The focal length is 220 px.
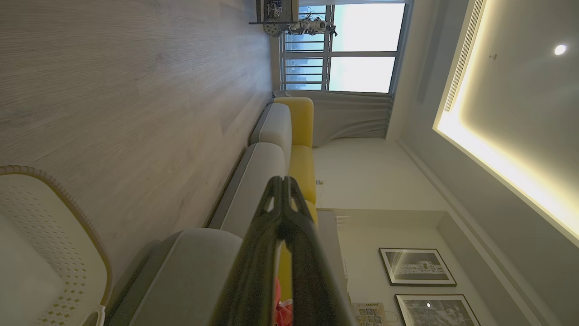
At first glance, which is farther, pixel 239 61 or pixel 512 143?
pixel 512 143

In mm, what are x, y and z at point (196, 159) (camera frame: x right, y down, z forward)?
(-437, 17, 1054)

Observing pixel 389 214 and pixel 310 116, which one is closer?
pixel 389 214

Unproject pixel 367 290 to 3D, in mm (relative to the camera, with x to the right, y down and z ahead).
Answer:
(740, 1245, 2009)

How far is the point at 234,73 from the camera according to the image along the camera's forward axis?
164.5 cm

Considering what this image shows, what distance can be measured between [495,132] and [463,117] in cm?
51.8

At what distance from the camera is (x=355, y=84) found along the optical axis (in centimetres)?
383.7

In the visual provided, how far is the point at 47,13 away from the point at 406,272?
2831 mm

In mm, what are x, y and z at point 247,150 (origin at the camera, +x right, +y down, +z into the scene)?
(-324, -41, 1794)

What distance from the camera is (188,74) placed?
3.188 feet

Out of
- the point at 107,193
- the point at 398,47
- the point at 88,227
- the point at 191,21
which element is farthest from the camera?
the point at 398,47

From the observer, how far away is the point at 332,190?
2802 millimetres

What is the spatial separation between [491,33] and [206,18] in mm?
3193

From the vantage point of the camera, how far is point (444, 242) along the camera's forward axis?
2.477 meters

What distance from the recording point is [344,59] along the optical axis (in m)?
3.676

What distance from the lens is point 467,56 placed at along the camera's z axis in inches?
107.11

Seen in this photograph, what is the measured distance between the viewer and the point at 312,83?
388.6 centimetres

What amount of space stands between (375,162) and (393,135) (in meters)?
0.940

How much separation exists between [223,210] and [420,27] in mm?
3774

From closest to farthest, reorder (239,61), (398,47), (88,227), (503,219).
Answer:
(88,227) → (239,61) → (503,219) → (398,47)

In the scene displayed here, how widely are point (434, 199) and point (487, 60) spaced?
70.25 inches

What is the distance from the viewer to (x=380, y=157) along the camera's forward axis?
3540 millimetres

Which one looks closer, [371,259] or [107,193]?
[107,193]
